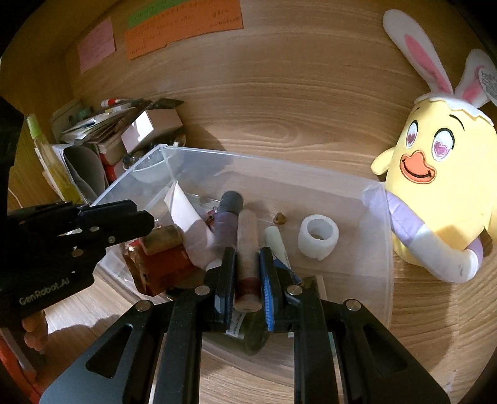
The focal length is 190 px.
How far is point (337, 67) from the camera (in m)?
0.162
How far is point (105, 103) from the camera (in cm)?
27.3
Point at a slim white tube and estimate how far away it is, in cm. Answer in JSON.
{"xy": [247, 245], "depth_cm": 12.3}
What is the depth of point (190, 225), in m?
0.189
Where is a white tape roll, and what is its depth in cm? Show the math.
Location: (318, 235)
Endpoints: (313, 259), (323, 215)
Size in pixels = sqrt((323 - 313)^2 + (259 - 215)^2) = 45 px
Actual size ≈ 4.3 cm
Depth = focal length * actual size / size in pixels = 190 * 4.3 / 45 = 18.2 cm
